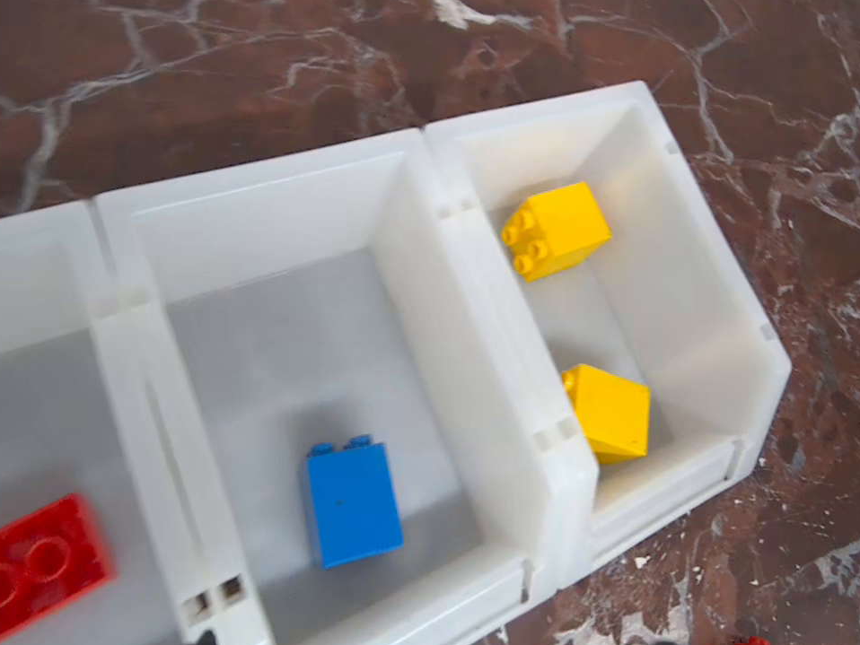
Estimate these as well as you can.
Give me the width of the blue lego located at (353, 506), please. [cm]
3.3 centimeters

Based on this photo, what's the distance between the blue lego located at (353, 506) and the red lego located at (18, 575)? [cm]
Straight line: 11.4 centimeters.

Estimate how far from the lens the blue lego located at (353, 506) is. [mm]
Around 231 millimeters.

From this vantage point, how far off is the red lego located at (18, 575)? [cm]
Somewhere near 20.4 centimeters.

